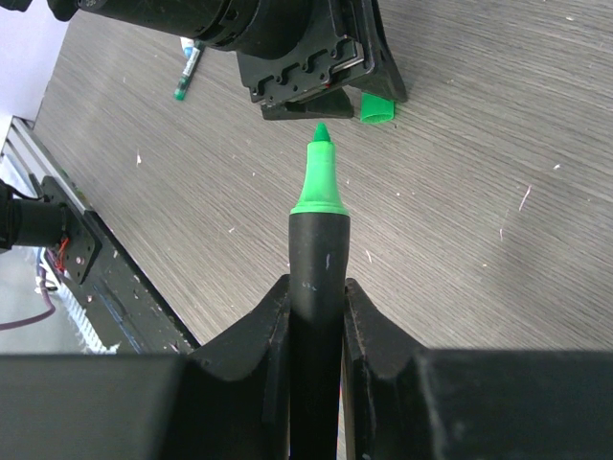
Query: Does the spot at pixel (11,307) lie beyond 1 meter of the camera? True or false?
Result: false
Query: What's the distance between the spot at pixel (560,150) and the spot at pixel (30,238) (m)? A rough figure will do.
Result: 0.60 meters
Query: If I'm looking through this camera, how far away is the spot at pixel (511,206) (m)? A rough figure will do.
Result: 0.25 meters
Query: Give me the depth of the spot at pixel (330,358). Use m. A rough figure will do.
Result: 0.11 meters
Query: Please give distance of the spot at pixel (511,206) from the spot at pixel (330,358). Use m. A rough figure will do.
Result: 0.20 meters
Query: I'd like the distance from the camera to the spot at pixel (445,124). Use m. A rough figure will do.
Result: 0.29 meters
